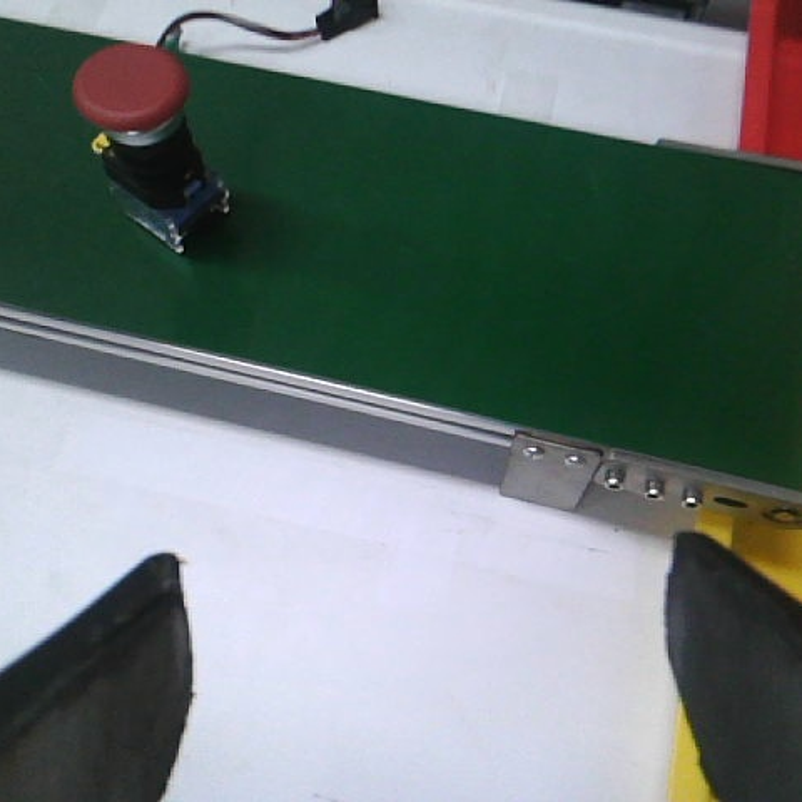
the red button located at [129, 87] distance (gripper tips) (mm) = 232
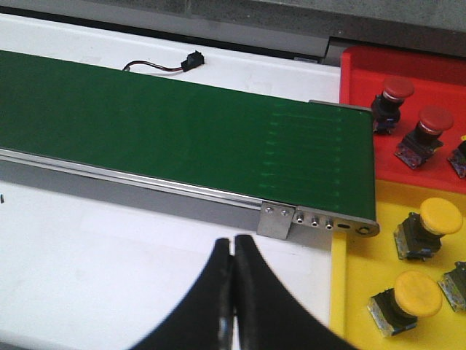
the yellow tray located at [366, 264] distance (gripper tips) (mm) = 316
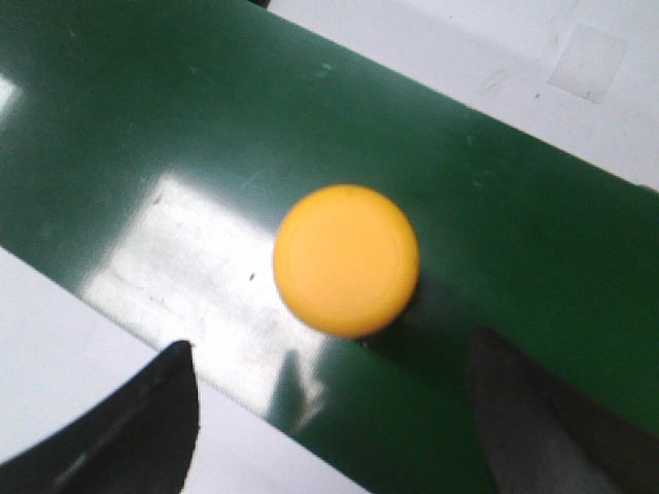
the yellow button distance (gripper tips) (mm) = 30
